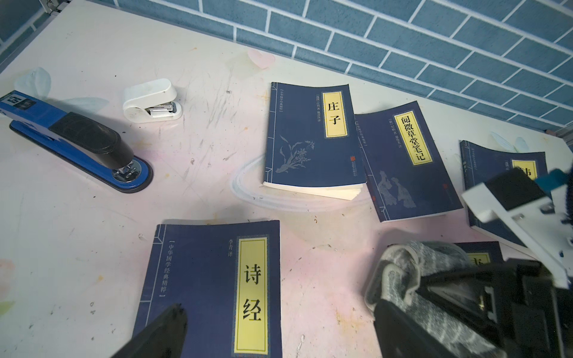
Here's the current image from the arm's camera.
Q: The grey cloth at (409, 261): still ahead of the fingertips after they advance 8.5 cm in the direction they face?
A: Yes
Q: Current distance from fingertips to the blue stapler at (88, 144) in centimetres?
A: 21.0 cm
Q: hmm, the small white stapler at (150, 105)... left of my hand or right?
A: Left
Q: How far to the side of the end effector does the dark blue book at (213, 267) lie in centimetres?
A: Left by 6.4 cm
Q: Does reaching the grey cloth at (409, 261) mean moving the hand left or right?
A: Right
Q: How far is the small white stapler at (150, 105) beyond where the jaws currently end, along the gripper axis in centimetres?
A: 20.3 cm
Q: How far in front of the end effector tip, along its axis, is the dark blue book at (213, 267) in centimetres?
A: 8.1 cm
